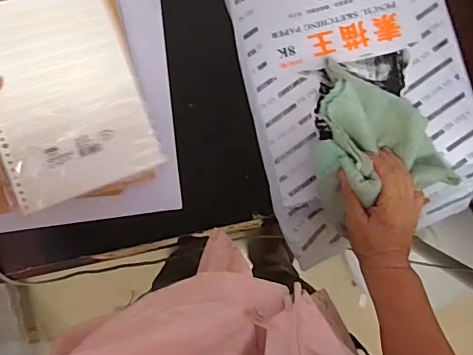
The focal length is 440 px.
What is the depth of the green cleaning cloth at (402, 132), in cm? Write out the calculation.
Endpoints: (325, 59), (379, 195)
Real size ≈ 17.3 cm
Apparent size = √((379 − 325)² + (195 − 59)²) = 146 px
Depth = focal length × real size ÷ apparent size = 440 × 17.3 ÷ 146 = 52.1 cm
